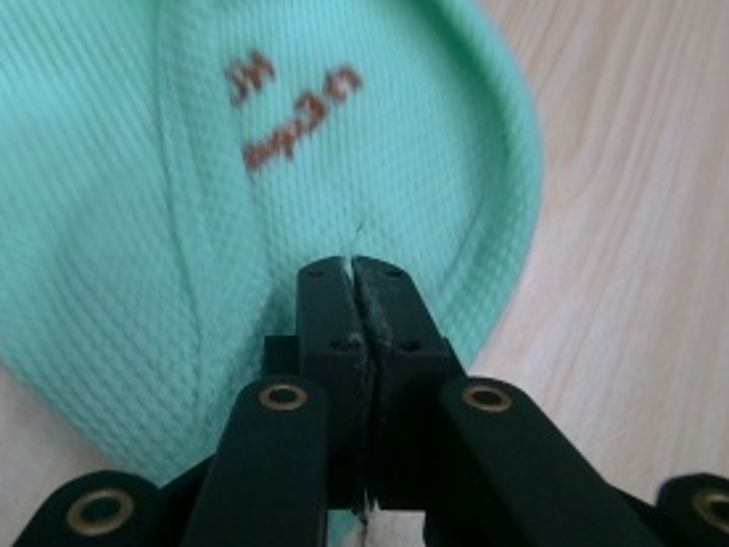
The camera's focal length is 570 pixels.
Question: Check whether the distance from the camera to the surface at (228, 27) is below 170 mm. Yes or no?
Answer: yes

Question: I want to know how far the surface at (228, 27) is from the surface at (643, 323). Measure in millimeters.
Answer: 114

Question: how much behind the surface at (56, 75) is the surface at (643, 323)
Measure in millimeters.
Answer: 40

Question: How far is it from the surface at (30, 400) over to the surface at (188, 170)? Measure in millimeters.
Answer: 49

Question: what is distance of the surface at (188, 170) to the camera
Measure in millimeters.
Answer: 96

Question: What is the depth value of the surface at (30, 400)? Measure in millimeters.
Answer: 93

